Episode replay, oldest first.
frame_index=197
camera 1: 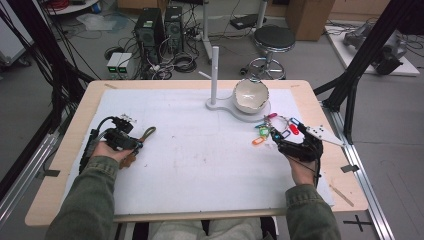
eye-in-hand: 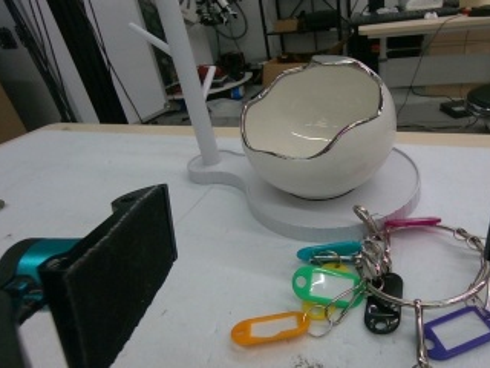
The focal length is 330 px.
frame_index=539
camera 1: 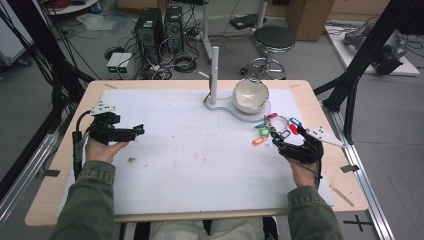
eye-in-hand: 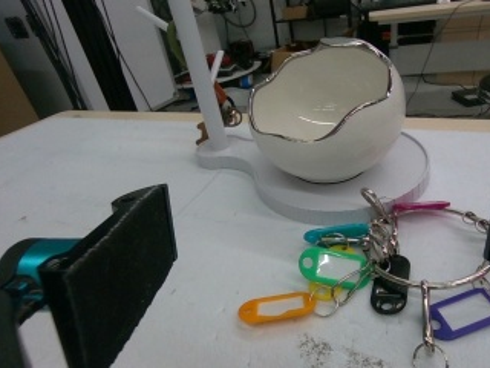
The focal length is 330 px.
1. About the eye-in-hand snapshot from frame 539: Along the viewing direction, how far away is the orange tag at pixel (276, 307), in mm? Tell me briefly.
It's about 206 mm away.
